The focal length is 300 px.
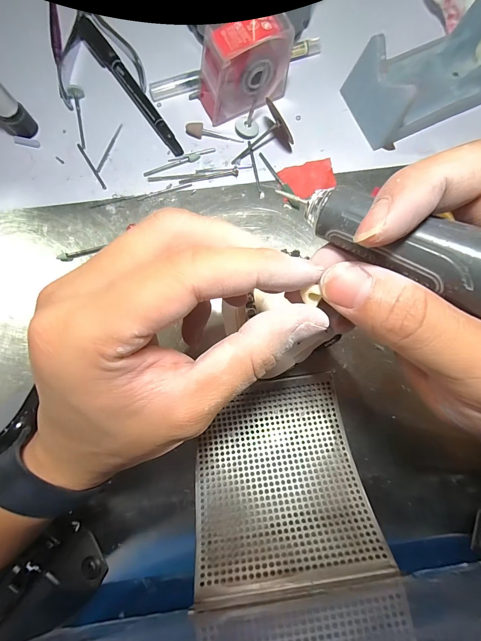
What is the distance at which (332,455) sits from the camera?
18.9cm

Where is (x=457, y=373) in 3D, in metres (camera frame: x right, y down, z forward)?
(0.070, 0.017, 0.097)

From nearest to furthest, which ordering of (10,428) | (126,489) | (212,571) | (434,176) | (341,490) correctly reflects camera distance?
(434,176) → (10,428) → (212,571) → (341,490) → (126,489)

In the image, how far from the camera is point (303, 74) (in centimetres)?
24.9

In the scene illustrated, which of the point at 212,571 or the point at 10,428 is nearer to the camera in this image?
the point at 10,428

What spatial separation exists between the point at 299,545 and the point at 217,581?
45 millimetres

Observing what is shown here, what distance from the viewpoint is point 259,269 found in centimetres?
10.0

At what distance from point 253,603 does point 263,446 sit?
0.07 meters

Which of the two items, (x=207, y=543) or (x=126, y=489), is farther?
(x=126, y=489)

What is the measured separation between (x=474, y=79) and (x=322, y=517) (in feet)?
1.08

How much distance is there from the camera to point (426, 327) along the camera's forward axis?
0.10 m

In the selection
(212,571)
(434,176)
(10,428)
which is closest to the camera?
(434,176)

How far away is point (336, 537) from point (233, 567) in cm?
5.6

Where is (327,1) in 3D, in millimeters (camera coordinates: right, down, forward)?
(75, -276, 260)

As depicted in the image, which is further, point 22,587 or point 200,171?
point 200,171

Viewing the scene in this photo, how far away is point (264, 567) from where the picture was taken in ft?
0.49

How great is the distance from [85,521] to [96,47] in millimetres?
358

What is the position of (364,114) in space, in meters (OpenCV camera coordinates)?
(0.096, -0.160, 0.232)

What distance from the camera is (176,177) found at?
0.774 feet

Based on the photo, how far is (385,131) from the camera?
22.5 cm

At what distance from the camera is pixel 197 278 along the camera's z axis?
0.09 meters

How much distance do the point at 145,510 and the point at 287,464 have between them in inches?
5.07

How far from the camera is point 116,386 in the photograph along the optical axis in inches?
3.93
